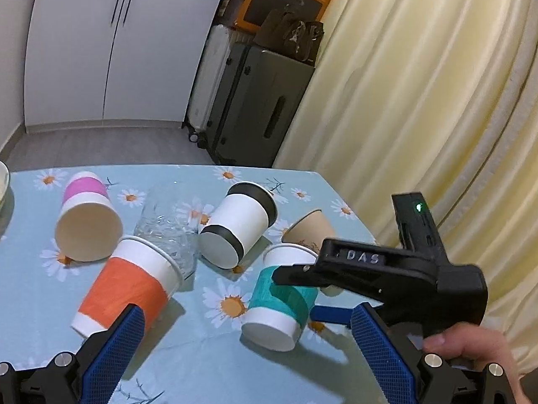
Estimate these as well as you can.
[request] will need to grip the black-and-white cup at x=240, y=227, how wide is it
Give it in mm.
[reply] 61
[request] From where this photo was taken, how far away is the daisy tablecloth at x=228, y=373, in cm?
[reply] 21.5
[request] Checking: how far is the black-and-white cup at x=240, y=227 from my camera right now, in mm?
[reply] 281
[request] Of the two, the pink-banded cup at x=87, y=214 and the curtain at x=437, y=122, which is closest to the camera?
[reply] pink-banded cup
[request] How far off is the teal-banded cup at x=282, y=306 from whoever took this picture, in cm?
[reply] 22.1
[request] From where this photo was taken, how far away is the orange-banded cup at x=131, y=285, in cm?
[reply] 17.9
